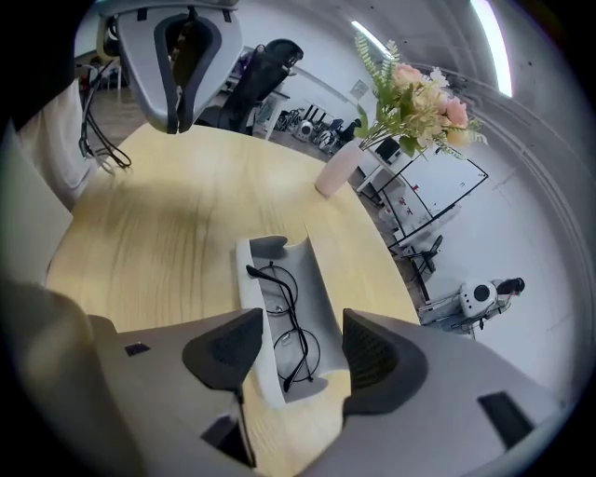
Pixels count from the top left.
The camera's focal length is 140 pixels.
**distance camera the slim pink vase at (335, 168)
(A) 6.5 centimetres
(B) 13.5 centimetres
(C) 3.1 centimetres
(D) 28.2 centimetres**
(D)

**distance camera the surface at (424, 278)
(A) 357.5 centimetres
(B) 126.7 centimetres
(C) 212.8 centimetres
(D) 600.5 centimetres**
(C)

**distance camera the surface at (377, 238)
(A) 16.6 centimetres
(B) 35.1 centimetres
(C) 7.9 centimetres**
(B)

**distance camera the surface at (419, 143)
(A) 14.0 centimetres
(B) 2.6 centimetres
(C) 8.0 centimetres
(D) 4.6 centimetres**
(A)

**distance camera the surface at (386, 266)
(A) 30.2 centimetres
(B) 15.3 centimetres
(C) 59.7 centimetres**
(A)

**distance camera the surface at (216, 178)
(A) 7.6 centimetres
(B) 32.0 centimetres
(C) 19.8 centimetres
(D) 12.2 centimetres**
(C)

